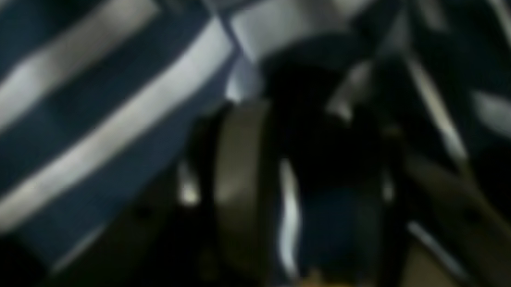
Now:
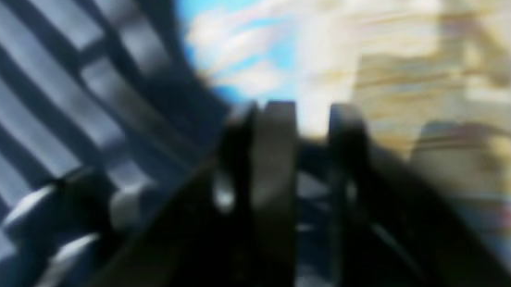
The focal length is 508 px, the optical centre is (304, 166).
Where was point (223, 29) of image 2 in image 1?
out of view
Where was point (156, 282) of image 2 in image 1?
on the gripper
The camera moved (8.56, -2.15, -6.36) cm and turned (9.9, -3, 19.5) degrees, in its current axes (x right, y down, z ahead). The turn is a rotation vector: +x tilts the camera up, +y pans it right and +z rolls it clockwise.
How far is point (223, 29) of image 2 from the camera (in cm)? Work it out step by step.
In image 1: out of view, so can't triangulate
Depth ≈ 23.1 cm
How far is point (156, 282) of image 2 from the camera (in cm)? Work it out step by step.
In image 1: it moves with the camera, so can't triangulate
Depth ≈ 6.7 cm
